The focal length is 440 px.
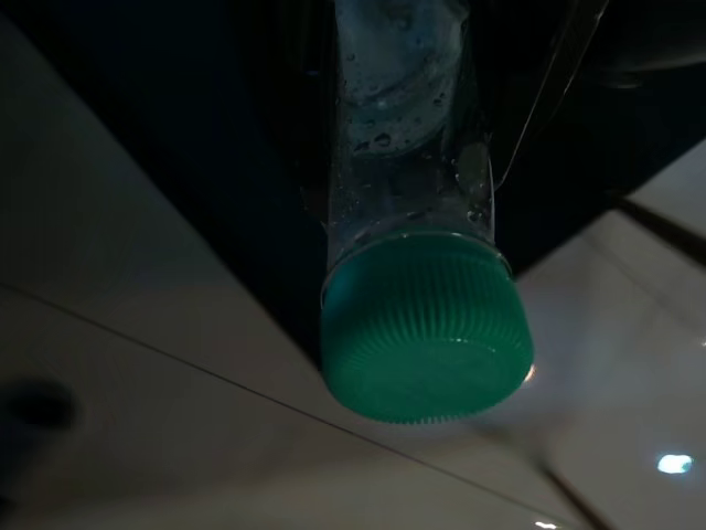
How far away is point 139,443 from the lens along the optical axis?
849 millimetres

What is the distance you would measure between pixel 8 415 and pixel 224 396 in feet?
1.27

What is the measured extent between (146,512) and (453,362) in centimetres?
104.8

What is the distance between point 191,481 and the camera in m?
0.89

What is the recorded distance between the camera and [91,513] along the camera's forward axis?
87.0 cm

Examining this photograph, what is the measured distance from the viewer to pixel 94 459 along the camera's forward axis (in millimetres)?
843

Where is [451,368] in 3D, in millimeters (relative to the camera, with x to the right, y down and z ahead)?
(15, 15, 70)

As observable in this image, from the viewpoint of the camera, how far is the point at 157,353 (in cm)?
81.2

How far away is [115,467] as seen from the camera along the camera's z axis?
0.85 metres

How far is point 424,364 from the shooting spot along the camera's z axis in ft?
0.23

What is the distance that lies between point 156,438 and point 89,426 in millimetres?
122

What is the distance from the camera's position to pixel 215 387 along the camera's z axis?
84.2 cm

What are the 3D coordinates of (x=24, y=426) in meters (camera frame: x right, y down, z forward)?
(-0.615, 0.282, 0.809)

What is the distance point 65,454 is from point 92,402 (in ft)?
0.39

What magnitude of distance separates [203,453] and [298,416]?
201 millimetres

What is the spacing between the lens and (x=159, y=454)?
0.86 m

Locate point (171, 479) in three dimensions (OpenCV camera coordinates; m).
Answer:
(-0.372, 0.413, 0.879)

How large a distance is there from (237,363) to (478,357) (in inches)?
32.37
